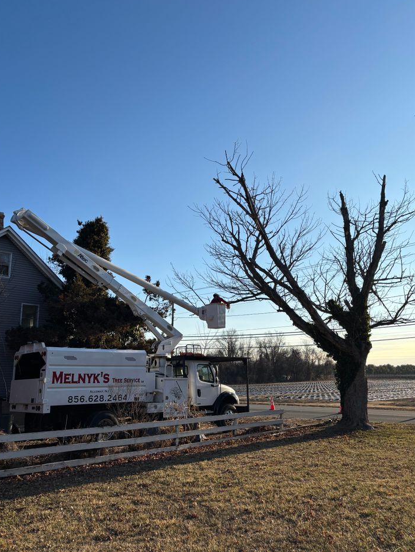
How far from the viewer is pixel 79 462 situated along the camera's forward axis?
352 inches

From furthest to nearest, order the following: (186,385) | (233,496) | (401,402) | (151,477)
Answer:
1. (401,402)
2. (186,385)
3. (151,477)
4. (233,496)

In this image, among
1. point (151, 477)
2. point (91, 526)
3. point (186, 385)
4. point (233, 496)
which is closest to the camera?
point (91, 526)

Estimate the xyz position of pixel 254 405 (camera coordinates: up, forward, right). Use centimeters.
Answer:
(-869, 2994, 315)

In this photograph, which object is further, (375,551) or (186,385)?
(186,385)

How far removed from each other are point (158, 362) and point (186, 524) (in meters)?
8.06

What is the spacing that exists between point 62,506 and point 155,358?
731 cm

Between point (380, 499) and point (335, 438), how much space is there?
253 inches

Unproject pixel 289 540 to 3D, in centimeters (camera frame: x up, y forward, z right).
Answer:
(-292, 494, 90)

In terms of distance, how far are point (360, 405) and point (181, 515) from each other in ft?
33.6

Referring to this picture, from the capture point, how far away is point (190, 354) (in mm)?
14425

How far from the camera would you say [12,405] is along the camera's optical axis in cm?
1176

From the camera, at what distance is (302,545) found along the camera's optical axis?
189 inches

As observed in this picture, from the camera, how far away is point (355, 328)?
1506 cm

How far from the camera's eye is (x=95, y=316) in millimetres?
18566

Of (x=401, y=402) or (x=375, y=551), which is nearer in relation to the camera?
(x=375, y=551)

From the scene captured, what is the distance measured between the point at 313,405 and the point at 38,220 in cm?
2092

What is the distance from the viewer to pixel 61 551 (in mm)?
4784

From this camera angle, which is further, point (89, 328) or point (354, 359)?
point (89, 328)

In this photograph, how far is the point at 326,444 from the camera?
38.1 ft

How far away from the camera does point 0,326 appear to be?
18.7 metres

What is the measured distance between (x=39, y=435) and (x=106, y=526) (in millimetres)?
3409

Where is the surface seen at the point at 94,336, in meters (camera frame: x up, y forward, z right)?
(-2.53, 18.72, -4.75)
